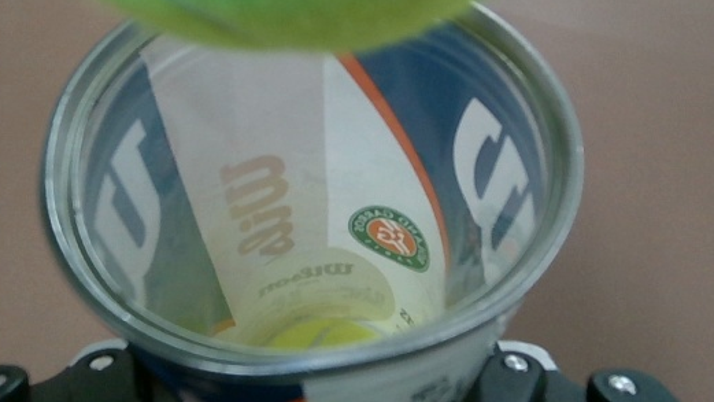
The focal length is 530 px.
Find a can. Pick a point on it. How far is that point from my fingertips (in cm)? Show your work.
Where the fingertips would meet: pixel (323, 324), depth ≈ 16.4 cm
Can: pixel (314, 235), depth ≈ 20.1 cm
Forward = object depth - fingertip depth = 20.1 - 16.4 = 3.7 cm
Right of the fingertips ≈ -0.6 cm
Down from the fingertips ≈ -2.0 cm
Straight-line distance = √(forward² + right² + down²) = √(3.7² + (-0.6)² + (-2.0)²) = 4.2 cm
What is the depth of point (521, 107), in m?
0.127
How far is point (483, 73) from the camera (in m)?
0.133
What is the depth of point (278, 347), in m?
0.222
